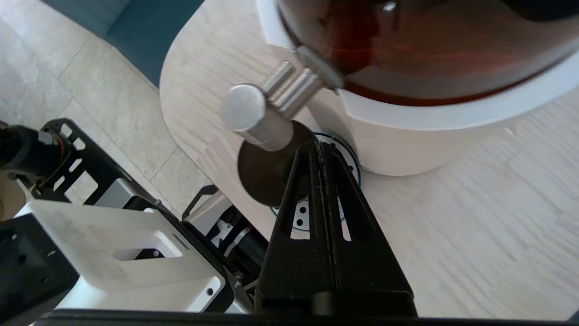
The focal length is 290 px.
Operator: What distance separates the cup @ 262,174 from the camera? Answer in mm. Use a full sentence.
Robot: The cup @ 262,174 is at a depth of 235 mm.
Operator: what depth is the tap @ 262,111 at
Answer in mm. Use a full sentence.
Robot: In camera coordinates, the tap @ 262,111 has a depth of 140 mm.
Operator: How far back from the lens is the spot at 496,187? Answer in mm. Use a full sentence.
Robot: The distance from the camera to the spot at 496,187 comes out to 319 mm.
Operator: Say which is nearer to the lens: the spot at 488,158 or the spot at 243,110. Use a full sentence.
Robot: Weighing the spot at 488,158 against the spot at 243,110 for camera distance, the nearer is the spot at 243,110.
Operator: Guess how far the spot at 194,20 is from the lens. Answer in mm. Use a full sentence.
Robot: In camera coordinates, the spot at 194,20 has a depth of 484 mm.
